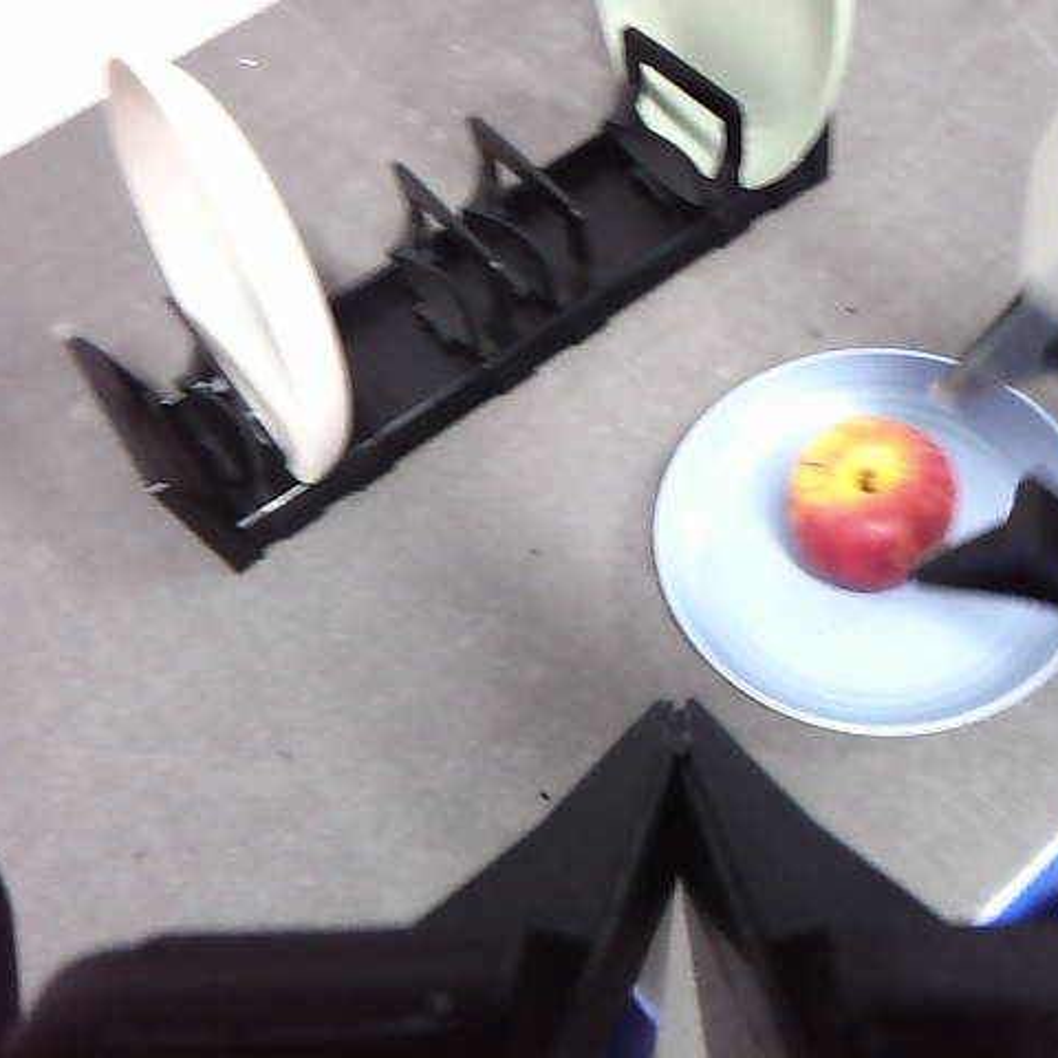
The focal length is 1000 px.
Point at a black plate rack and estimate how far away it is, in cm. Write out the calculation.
Position in the image: (494, 285)
Edges: (407, 167), (523, 375)
Size in the image = sqrt((523 - 407)^2 + (375 - 167)^2) = 238 px
Physical size ≈ 12.4 cm
Depth = focal length * physical size / size in the image = 1000 * 12.4 / 238 = 52.1 cm
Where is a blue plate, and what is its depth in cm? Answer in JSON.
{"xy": [915, 660], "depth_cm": 44.0}
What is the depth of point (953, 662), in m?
0.437
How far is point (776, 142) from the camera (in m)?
0.543
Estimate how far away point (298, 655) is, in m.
0.484
